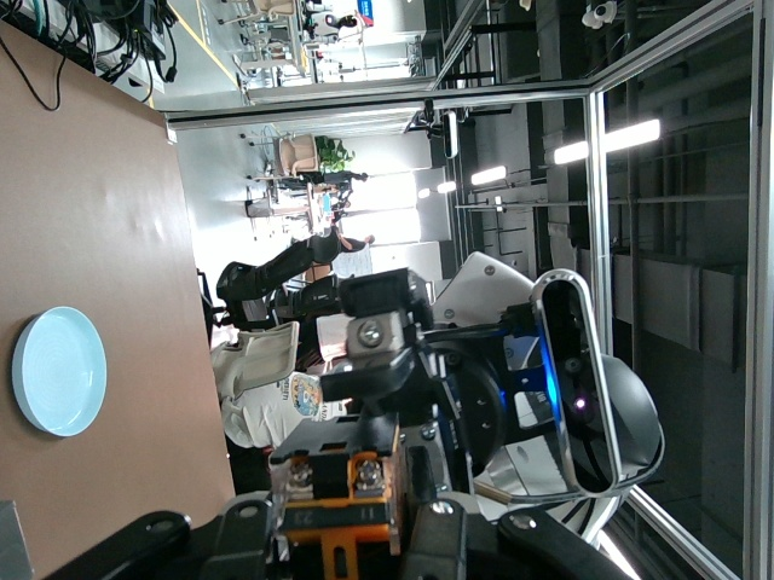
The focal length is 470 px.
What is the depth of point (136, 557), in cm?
9.8
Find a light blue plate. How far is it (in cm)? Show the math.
Pixel: (61, 365)
Edge pixels: (59, 307), (59, 435)
Span in pixels = 435 - 307 = 128 px
Actual span ≈ 18.0 cm
Depth = focal length * actual span / span in pixels = 470 * 18.0 / 128 = 66.1 cm
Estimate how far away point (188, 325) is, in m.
1.237
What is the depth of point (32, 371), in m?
0.605
